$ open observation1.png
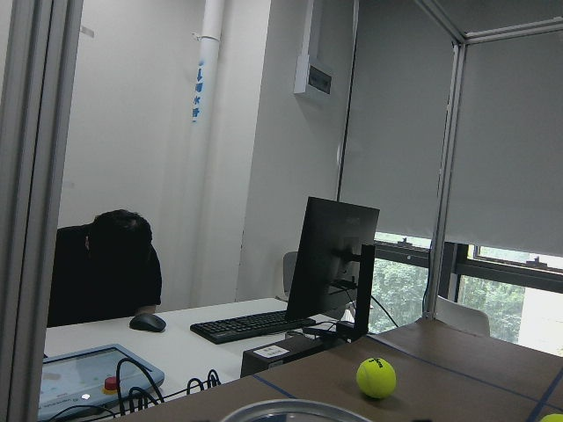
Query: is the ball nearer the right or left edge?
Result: Right.
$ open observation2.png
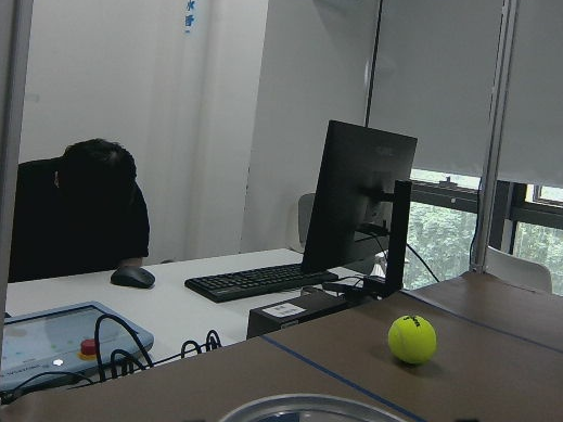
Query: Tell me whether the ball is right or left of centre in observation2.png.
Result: Right.
